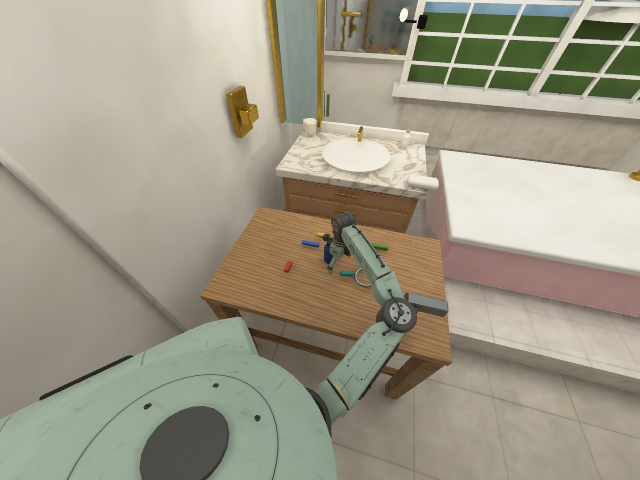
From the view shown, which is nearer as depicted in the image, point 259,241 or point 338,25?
point 259,241

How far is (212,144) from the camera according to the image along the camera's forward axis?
1257mm

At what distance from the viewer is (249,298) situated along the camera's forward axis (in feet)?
3.236

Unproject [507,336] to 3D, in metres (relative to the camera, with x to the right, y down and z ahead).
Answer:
(1.139, 0.586, 1.444)

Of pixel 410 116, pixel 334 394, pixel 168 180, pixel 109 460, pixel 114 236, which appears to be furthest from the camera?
pixel 410 116

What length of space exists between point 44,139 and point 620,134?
4.383m

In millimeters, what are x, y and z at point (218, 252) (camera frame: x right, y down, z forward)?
(-643, 79, 1507)

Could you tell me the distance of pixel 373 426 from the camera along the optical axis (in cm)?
132.4

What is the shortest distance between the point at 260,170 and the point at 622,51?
11.567 ft

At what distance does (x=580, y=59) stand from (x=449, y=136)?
48.41 inches

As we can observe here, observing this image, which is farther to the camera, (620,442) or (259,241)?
(620,442)

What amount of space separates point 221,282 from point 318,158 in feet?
3.528

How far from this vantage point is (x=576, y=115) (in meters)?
2.475

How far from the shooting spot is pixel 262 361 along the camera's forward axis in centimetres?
29.2

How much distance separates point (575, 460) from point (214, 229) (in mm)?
2308

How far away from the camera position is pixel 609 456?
1.247 meters

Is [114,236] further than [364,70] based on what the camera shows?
No

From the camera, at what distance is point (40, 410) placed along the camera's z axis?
0.319 meters

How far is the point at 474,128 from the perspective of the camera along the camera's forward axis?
9.175 feet

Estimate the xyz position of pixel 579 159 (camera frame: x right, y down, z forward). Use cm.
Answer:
(299.8, -93.0, 274.7)

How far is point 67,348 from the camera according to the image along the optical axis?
823 millimetres

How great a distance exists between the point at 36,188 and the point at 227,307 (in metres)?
0.722

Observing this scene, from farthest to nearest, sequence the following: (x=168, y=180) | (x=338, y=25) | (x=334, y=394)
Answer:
(x=338, y=25) → (x=168, y=180) → (x=334, y=394)
